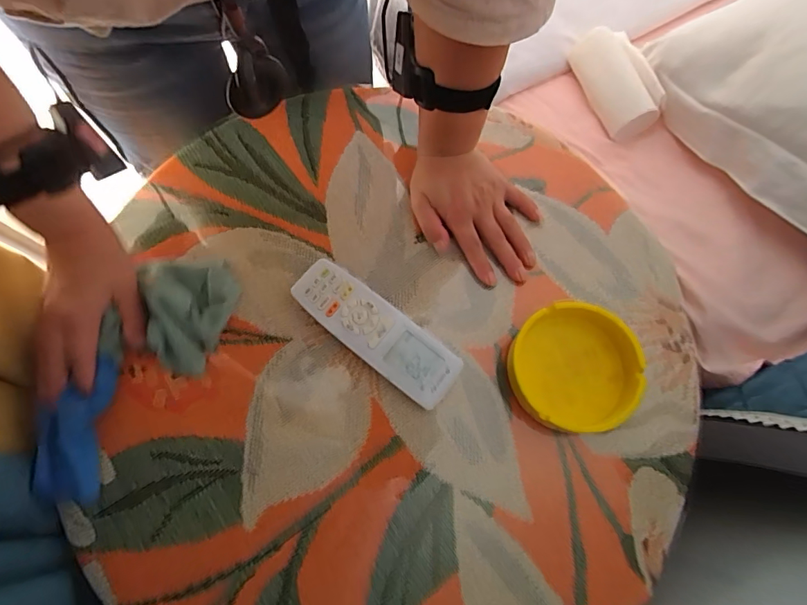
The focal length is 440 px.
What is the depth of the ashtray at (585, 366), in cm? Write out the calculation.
Edge pixels: (506, 365), (646, 365)
Real span across the line of sight ≈ 11.8 cm
Span in pixels = 646 − 506 = 140 px
Distance from the camera = focal length × real span ÷ span in pixels = 440 × 11.8 ÷ 140 = 37.1 cm
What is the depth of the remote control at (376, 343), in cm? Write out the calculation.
Edge pixels: (303, 274), (449, 390)
Real span across the line of sight ≈ 16.3 cm
Span in pixels = √((449 − 303)² + (390 − 274)²) = 186 px
Distance from the camera = focal length × real span ÷ span in pixels = 440 × 16.3 ÷ 186 = 38.6 cm
